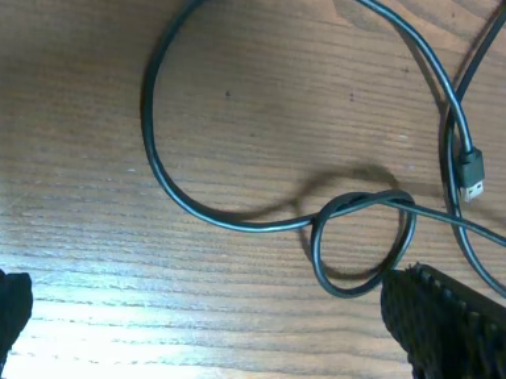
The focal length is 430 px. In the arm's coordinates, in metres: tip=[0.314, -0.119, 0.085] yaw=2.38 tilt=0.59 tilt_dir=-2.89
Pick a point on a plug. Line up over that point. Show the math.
Plug: at (469, 163)
Spot straight below the gripper: (131, 227)
Gap right in the image: about 0.178 m
Gap up in the image: about 0.028 m
Image right, in the arm's axes = (cos(yaw), sin(yaw)) = (cos(2.38), sin(2.38)) = (-0.724, 0.690)
Image up, in the arm's axes = (-sin(yaw), cos(yaw)) = (-0.690, -0.724)
Move = gap right * image right + gap up * image up = 0.178 * (-0.724, 0.690) + 0.028 * (-0.690, -0.724) = (-0.148, 0.103) m
Target = tip + move = (0.314, -0.119) + (-0.148, 0.103) = (0.166, -0.016) m
Distance to move = sqrt((-0.148)^2 + 0.103^2) = 0.180 m
Lined up before the move (within 0.02 m)? 0.180 >= 0.02, so no
